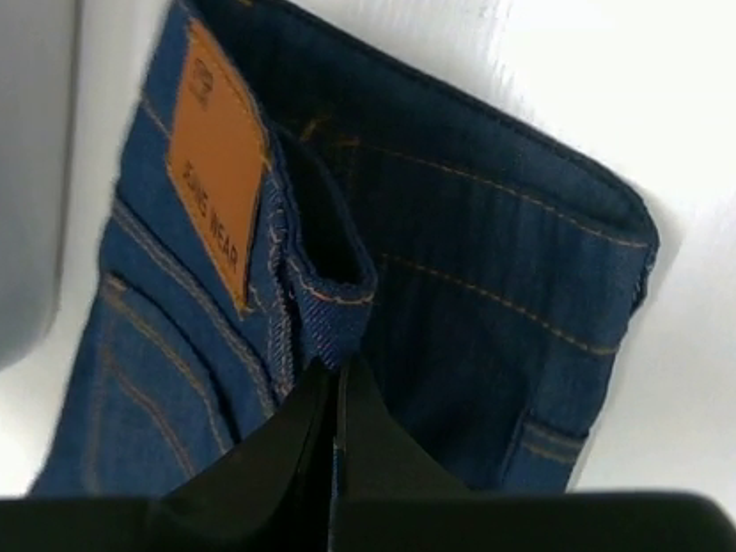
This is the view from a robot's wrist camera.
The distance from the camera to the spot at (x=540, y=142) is 0.22 metres.
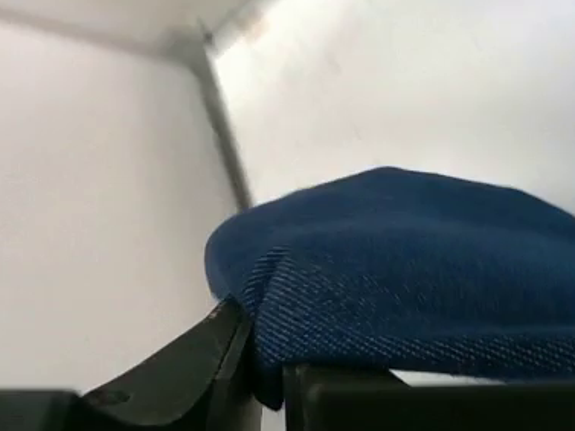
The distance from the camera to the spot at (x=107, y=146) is 0.51 metres.
